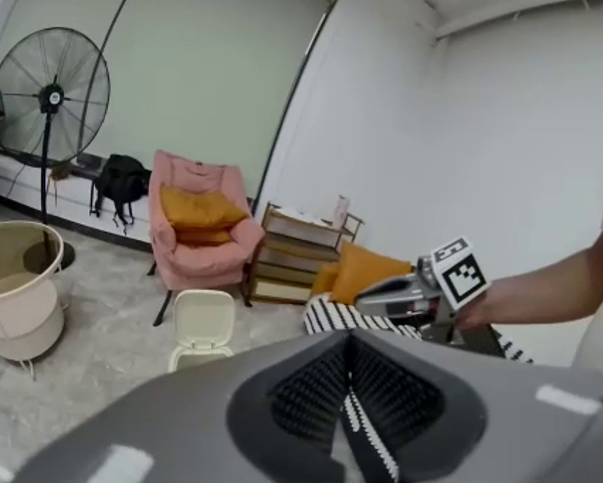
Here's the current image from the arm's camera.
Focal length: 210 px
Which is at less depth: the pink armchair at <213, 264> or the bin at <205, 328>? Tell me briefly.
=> The bin, I think.
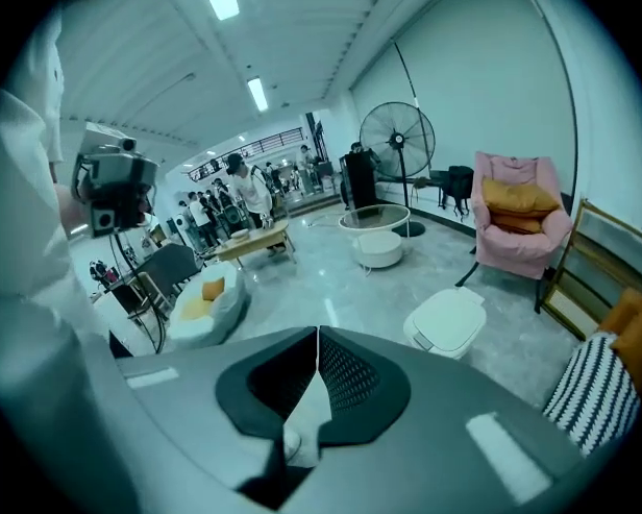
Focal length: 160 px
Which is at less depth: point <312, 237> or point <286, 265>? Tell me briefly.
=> Point <286, 265>, I think.
